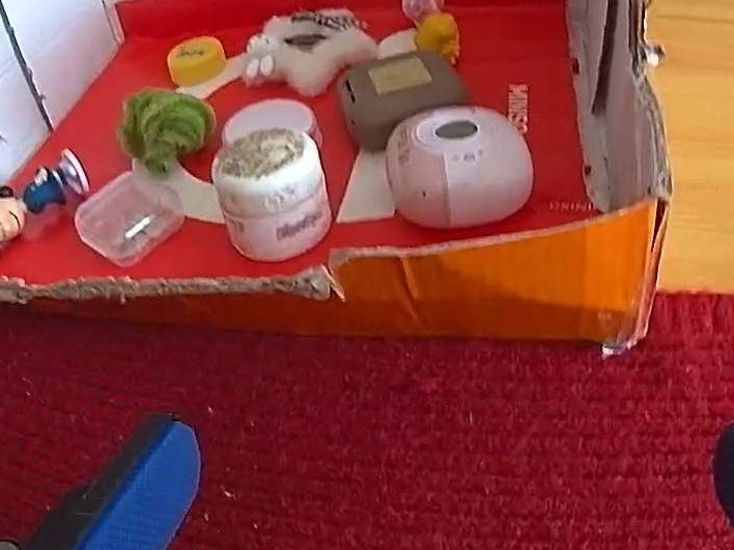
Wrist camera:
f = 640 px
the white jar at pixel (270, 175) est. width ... 3.3 cm.
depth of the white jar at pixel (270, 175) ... 18.4 cm.
